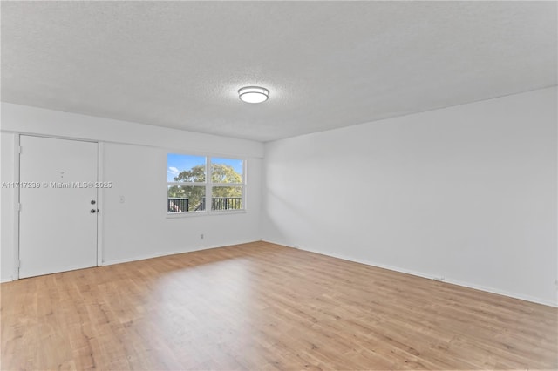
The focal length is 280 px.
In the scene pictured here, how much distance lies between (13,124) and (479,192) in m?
6.45

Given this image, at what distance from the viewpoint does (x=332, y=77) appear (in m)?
2.92

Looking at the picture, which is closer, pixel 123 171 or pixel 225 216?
pixel 123 171

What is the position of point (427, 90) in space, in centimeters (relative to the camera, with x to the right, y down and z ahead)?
(177, -114, 331)

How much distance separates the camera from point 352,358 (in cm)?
213

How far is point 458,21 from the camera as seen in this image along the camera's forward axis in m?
1.95

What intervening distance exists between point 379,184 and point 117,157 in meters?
4.61

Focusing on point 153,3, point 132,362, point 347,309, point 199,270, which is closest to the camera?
point 153,3

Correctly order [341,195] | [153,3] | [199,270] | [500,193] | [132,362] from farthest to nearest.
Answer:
[341,195] → [199,270] → [500,193] → [132,362] → [153,3]

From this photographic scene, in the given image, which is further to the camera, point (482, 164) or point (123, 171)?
point (123, 171)

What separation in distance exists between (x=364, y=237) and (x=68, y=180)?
5005 millimetres

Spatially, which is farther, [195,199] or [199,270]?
[195,199]

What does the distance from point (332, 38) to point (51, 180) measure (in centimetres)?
457

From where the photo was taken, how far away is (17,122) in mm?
3906

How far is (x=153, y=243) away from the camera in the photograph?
5281 millimetres

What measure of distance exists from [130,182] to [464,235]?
544 cm

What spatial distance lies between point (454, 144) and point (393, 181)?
1.03 m

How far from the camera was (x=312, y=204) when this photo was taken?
5887 millimetres

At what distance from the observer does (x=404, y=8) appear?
179cm

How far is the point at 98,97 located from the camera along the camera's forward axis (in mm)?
3562

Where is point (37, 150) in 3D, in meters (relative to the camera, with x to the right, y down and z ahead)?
(-3.61, -0.53, 4.16)

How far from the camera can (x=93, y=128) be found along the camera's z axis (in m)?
4.55

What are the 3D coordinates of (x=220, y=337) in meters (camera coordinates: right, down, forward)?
(-0.51, 1.33, 2.43)
